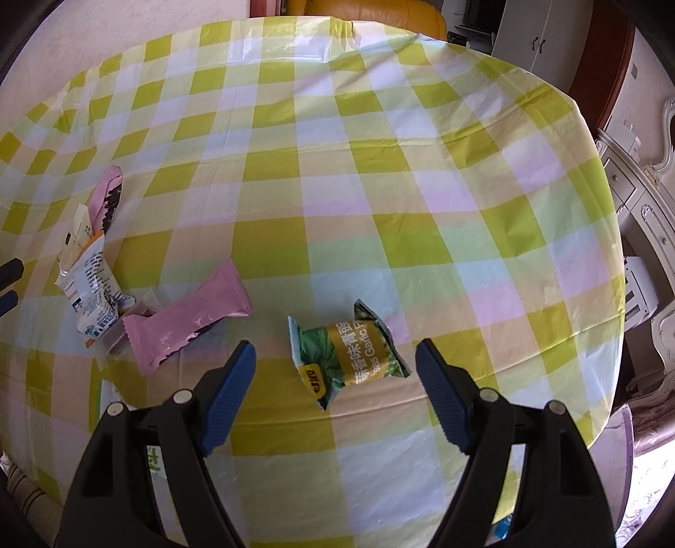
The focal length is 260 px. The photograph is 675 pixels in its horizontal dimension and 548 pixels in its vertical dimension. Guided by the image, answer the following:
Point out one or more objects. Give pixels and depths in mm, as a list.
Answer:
- small pink packet (184,318): 127 mm

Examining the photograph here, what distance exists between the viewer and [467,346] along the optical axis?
0.514ft

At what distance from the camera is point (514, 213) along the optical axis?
209mm

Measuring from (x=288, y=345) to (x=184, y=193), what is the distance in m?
0.182

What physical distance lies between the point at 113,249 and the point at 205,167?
13.1 cm

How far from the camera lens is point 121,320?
0.419ft

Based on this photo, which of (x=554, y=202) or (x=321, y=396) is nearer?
(x=321, y=396)

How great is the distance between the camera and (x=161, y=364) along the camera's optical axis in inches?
5.05

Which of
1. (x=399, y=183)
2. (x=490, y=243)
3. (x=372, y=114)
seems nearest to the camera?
(x=490, y=243)

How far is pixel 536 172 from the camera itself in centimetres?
19.1

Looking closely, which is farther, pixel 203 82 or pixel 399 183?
pixel 203 82

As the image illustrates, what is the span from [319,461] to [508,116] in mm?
362

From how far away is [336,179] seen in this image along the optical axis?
0.770 ft

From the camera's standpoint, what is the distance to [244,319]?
153 millimetres

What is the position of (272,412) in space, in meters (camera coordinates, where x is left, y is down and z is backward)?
(0.035, 0.074, -0.125)

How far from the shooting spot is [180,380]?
0.126m

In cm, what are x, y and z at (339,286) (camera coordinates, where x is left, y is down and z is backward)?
(-0.2, 0.6, -17.4)

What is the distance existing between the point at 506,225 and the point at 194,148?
36.0 cm
